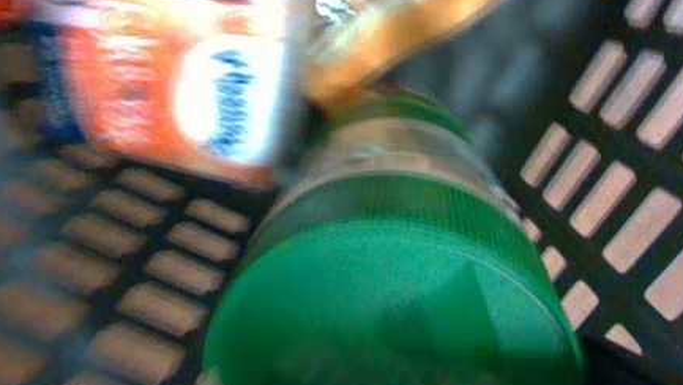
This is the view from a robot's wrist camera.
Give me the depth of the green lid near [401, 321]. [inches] 3.1 inches.
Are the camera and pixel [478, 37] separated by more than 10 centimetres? Yes.
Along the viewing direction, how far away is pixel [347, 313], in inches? 3.1 inches.
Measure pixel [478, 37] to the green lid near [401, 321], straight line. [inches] 7.0 inches.
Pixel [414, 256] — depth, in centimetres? 7.5 centimetres.
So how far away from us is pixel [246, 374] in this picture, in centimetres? 8.4 centimetres.
